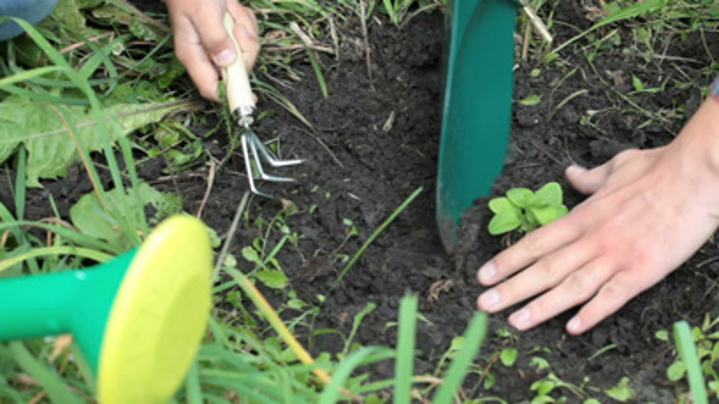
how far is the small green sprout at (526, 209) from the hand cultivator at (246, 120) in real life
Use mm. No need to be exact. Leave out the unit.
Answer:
205
